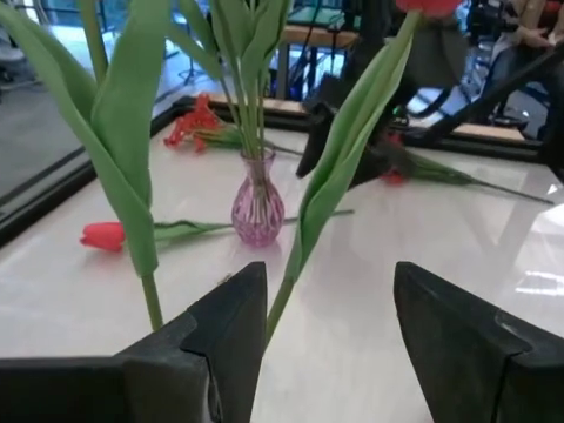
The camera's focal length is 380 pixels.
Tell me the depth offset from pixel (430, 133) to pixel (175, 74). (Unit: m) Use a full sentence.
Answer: From the viewpoint, pixel (175, 74) is farther than pixel (430, 133) by approximately 3.022 metres.
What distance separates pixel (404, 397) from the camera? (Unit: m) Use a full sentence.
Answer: The camera sees pixel (404, 397) at a depth of 0.288 metres.
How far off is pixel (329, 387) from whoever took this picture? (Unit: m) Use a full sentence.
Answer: The distance from the camera to pixel (329, 387) comes out to 0.294 metres.
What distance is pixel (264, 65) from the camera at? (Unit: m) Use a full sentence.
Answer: The range from the camera to pixel (264, 65) is 0.317 metres.
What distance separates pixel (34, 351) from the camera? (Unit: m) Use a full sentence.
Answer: From the viewpoint of this photo, pixel (34, 351) is 0.311 metres away.
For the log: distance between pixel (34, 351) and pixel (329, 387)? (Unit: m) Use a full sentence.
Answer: The segment joining pixel (34, 351) and pixel (329, 387) has a length of 0.239 metres.
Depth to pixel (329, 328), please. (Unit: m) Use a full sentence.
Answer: Pixel (329, 328) appears at a camera distance of 0.345 metres.
